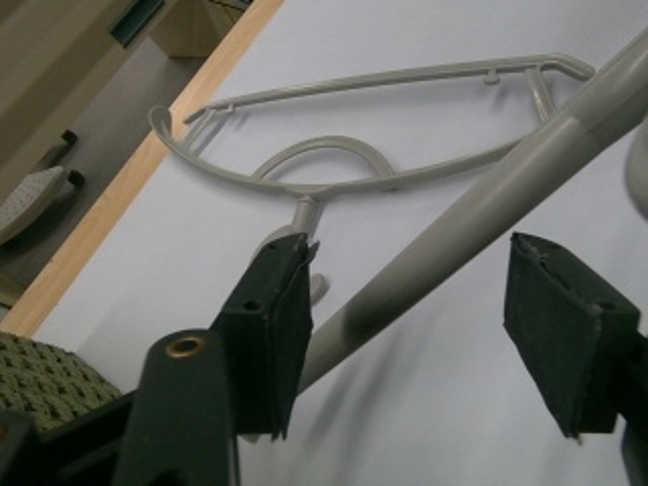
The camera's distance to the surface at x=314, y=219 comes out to 304mm.
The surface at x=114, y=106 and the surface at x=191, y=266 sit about 1935mm from each other.
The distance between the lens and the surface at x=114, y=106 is 1984mm.
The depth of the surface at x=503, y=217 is 90mm.
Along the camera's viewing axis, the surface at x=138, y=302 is 342mm out.
